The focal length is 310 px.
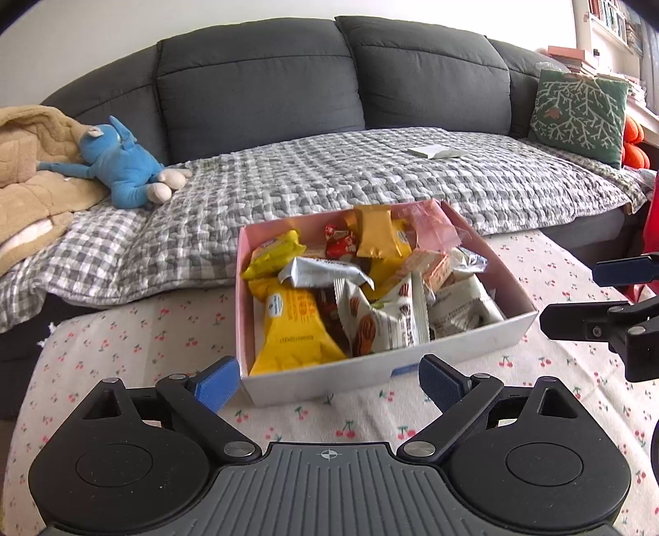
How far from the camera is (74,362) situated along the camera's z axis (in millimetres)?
264

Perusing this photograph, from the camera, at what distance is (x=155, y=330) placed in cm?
30.8

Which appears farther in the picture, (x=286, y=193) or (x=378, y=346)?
(x=286, y=193)

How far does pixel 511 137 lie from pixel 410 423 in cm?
113.0

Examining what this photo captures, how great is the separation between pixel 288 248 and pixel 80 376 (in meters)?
0.28

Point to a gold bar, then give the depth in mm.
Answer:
[379, 237], 283 mm

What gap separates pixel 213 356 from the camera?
0.28 m

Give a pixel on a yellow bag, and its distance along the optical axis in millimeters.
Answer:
(293, 333), 229 millimeters

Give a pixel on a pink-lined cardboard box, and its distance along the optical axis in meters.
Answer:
(384, 373), 0.227 meters

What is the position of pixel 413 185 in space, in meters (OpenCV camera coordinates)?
(0.119, -0.142, 0.414)

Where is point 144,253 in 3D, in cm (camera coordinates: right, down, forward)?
(-25.6, -4.4, 36.9)

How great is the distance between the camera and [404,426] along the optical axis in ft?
0.68

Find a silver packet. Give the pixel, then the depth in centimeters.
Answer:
(325, 270), 25.2 centimeters

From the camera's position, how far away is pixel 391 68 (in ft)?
2.44

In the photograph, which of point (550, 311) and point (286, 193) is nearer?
point (550, 311)

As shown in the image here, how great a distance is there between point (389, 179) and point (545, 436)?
415 millimetres

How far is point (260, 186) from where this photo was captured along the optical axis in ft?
1.50

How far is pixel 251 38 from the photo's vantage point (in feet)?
2.17

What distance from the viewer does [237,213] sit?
393mm

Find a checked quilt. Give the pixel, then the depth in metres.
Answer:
(371, 176), 0.434 metres

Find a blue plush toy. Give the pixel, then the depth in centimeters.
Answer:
(128, 172), 51.8 centimeters

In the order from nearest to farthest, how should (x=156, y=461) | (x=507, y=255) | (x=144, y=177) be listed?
(x=156, y=461) < (x=507, y=255) < (x=144, y=177)

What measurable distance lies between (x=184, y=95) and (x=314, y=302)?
2.496ft
